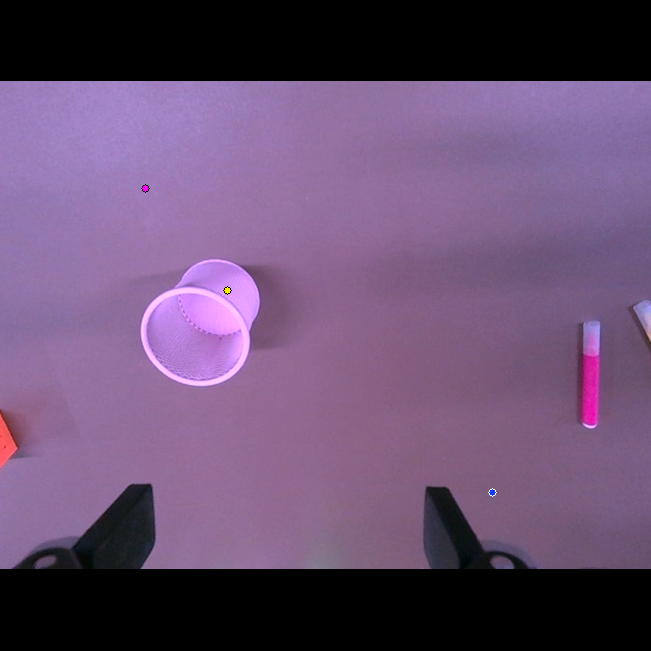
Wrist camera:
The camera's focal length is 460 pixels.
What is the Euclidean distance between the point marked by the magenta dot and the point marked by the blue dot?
52.7 centimeters

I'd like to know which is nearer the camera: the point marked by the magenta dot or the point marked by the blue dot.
the point marked by the magenta dot

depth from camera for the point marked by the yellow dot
39.3 centimeters

